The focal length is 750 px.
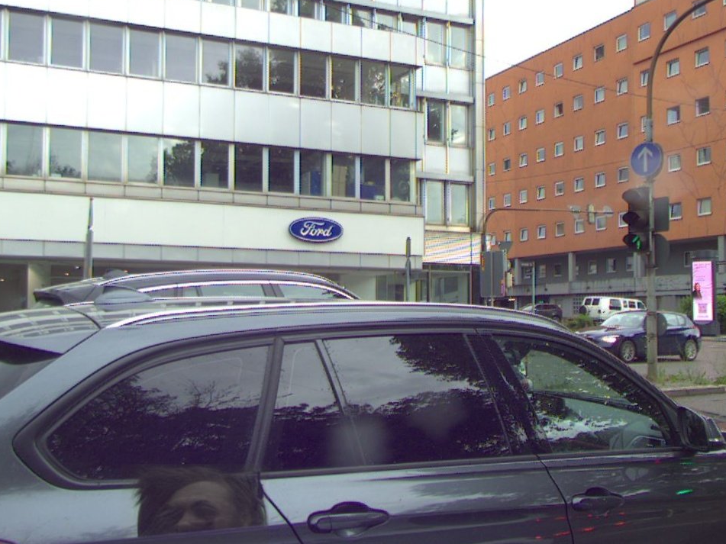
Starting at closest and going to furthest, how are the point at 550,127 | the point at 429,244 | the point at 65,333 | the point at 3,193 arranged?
the point at 65,333, the point at 3,193, the point at 429,244, the point at 550,127

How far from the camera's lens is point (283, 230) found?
26.6m

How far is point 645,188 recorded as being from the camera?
68.6 metres

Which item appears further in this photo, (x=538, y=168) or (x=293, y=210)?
(x=538, y=168)

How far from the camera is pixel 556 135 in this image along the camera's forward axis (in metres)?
78.9

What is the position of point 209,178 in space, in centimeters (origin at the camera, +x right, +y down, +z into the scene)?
(-583, -342, 2807)

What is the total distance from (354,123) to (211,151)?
5.47 m

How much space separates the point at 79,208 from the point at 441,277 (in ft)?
73.4

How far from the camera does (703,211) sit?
63.4 meters

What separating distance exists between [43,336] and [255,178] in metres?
28.8

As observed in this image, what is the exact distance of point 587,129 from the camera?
7496 cm

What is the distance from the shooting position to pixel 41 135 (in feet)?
76.3

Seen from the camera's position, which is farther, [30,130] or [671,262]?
[671,262]

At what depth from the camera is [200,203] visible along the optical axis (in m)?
25.3

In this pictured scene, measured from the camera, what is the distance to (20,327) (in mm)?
1913

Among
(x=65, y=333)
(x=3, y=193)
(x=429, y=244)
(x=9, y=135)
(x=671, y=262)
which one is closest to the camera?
(x=65, y=333)

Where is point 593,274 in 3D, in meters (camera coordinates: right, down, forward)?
(21.63, 0.25, 73.51)

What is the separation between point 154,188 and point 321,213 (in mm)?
6050

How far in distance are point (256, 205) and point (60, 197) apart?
21.6 feet

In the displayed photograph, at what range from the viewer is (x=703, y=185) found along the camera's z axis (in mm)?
63443

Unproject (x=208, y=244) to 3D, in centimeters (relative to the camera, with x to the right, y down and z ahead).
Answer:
(-531, -91, 2541)

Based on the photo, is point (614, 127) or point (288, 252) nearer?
point (288, 252)

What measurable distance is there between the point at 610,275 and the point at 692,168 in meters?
11.8
